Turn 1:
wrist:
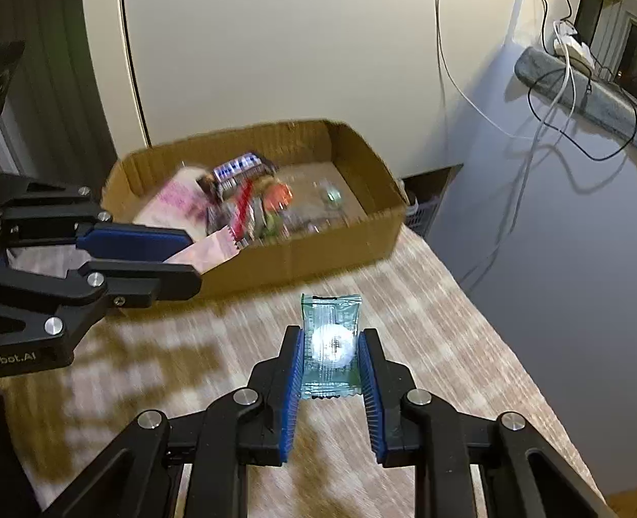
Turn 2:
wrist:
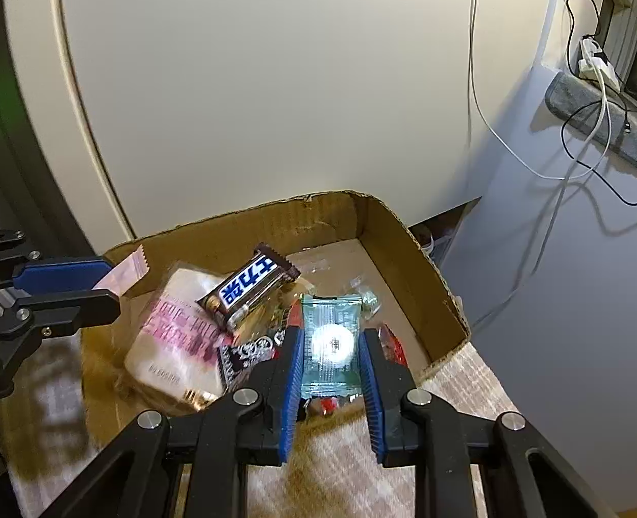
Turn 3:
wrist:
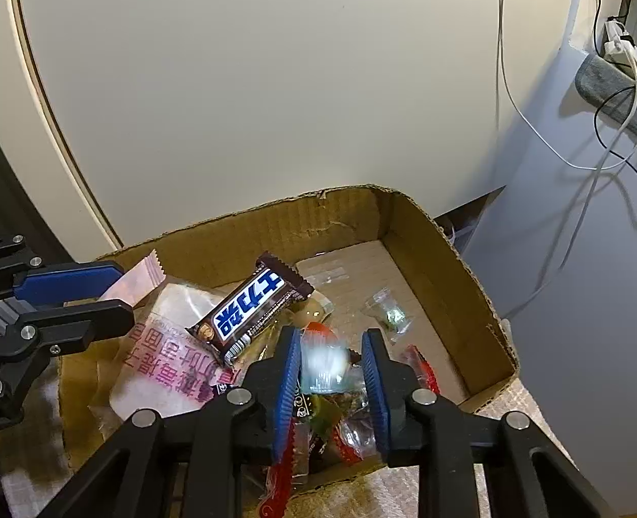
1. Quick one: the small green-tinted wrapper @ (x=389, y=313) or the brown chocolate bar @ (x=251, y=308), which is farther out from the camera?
small green-tinted wrapper
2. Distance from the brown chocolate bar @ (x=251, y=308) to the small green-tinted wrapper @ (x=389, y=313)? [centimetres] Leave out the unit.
9.6
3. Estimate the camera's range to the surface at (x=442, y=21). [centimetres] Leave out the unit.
21.4
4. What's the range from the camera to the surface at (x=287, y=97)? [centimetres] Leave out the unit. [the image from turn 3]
21.9
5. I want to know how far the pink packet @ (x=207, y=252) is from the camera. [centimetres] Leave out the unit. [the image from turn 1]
14.3
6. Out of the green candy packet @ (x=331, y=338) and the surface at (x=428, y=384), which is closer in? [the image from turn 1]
green candy packet @ (x=331, y=338)
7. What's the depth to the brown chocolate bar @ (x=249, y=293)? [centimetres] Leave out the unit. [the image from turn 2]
21.4
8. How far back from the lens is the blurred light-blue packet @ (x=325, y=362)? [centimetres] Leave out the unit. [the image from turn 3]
15.8
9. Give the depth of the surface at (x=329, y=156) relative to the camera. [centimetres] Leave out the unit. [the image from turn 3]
28.8
